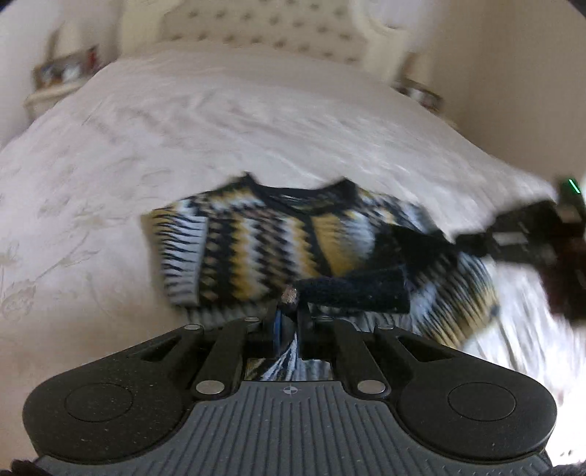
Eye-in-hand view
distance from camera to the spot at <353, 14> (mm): 1147
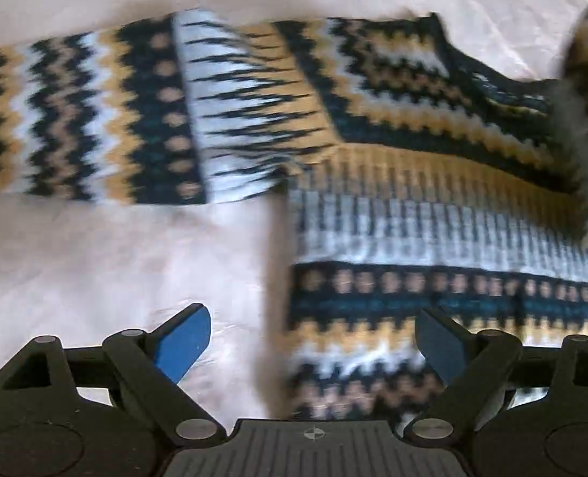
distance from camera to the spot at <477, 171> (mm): 275
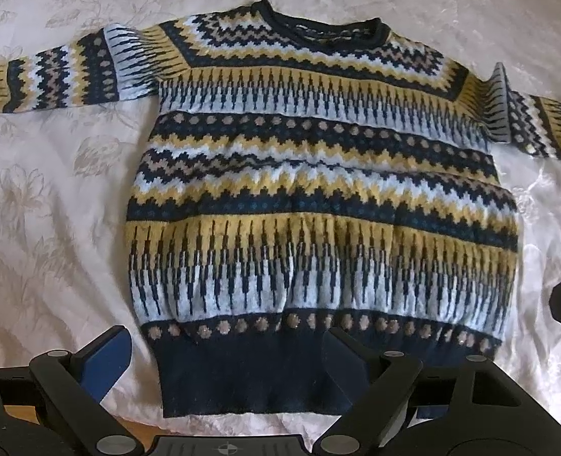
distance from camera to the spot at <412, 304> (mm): 296
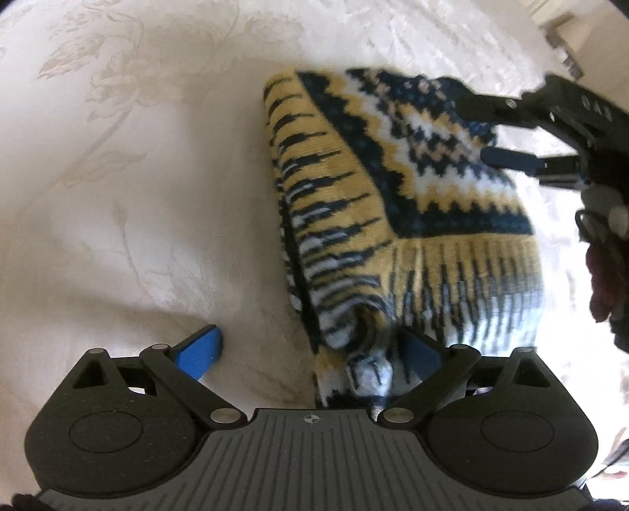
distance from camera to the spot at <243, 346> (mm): 135
